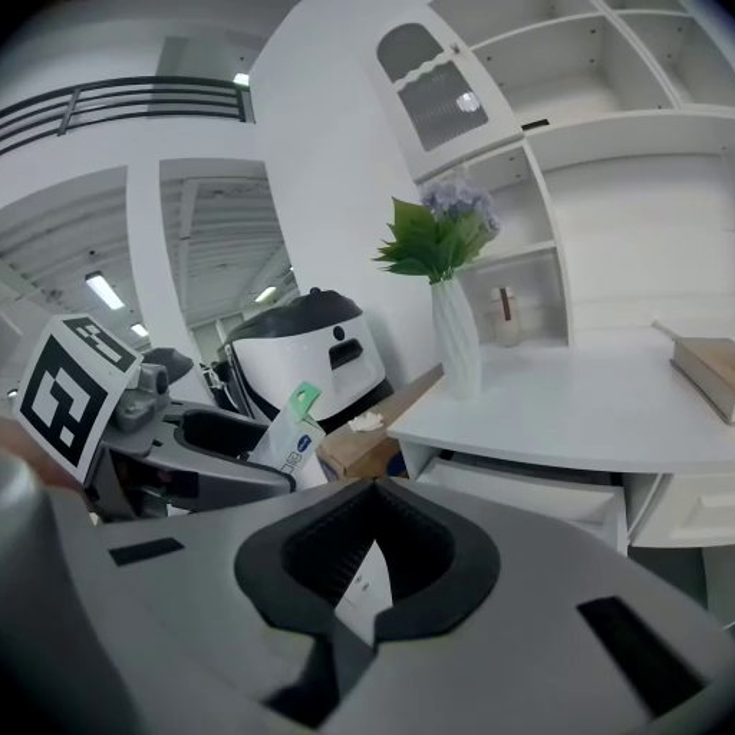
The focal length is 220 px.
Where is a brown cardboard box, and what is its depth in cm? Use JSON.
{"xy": [348, 452], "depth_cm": 46.8}
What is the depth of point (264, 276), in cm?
402.8
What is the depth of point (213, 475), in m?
0.097
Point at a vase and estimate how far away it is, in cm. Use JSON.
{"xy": [452, 317], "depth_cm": 33.1}
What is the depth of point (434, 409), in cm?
38.2
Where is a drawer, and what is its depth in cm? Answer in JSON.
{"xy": [551, 495], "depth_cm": 26.4}
